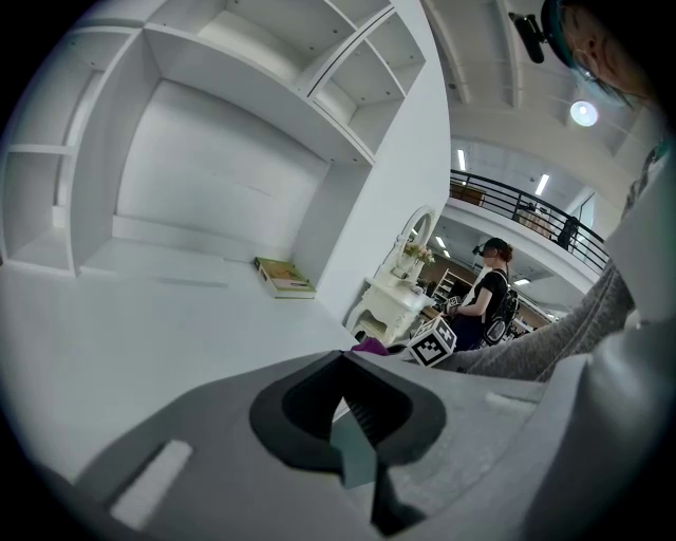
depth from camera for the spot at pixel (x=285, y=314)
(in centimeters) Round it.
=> 42 centimeters
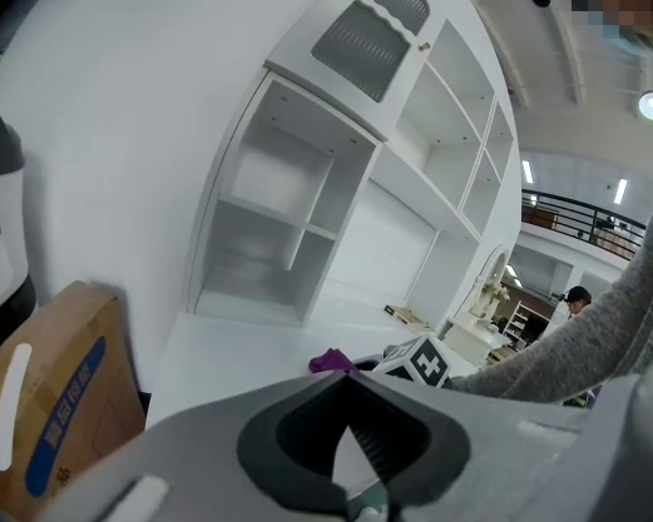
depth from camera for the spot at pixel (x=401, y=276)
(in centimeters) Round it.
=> 93 centimeters
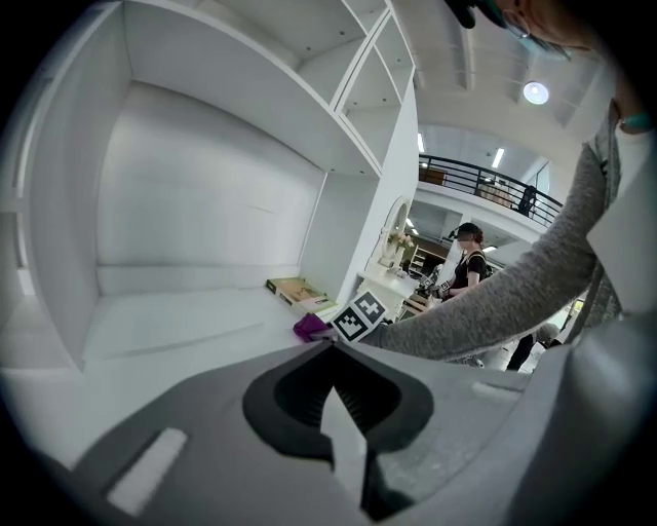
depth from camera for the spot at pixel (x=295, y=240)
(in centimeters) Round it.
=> 64 centimeters
